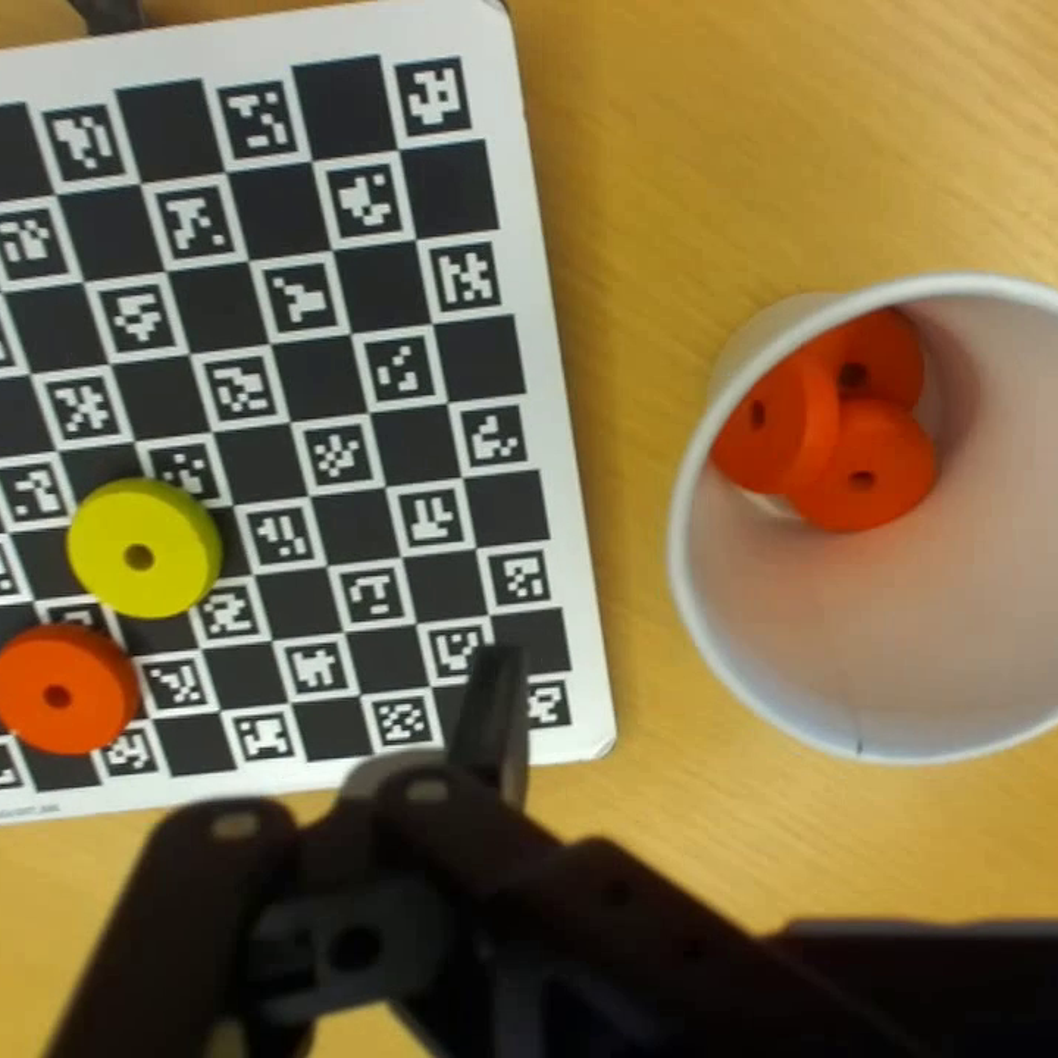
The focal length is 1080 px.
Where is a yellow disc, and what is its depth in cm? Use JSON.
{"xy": [172, 535], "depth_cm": 27.0}
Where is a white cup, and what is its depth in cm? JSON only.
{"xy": [1032, 559], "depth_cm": 22.0}
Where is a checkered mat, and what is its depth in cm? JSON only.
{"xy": [393, 397], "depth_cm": 26.7}
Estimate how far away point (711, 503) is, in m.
0.234
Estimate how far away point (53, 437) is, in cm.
27.1
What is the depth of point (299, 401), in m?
0.268
